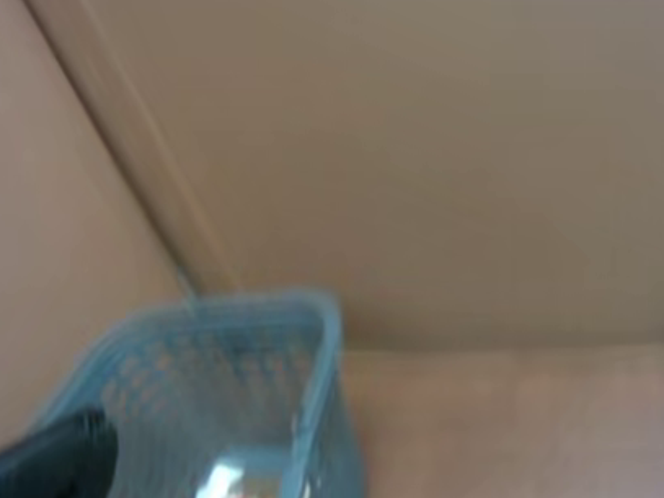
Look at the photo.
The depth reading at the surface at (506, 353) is 774 mm.
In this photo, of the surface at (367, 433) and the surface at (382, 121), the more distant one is the surface at (367, 433).
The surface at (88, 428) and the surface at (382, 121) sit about 566 mm from each other.
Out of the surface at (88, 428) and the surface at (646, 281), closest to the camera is the surface at (88, 428).
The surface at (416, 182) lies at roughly 657 mm from the camera.
